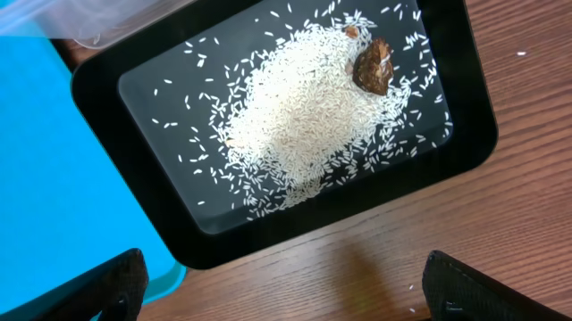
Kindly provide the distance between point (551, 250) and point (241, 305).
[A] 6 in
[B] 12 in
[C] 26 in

B

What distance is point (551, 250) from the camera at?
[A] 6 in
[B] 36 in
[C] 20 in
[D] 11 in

D

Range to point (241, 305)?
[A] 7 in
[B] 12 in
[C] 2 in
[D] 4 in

B

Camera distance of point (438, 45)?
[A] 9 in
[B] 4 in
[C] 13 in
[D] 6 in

A

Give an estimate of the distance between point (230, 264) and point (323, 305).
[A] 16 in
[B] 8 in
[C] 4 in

C

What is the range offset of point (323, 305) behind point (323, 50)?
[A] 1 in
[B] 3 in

B

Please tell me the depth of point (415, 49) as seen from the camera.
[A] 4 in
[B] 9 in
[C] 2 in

B

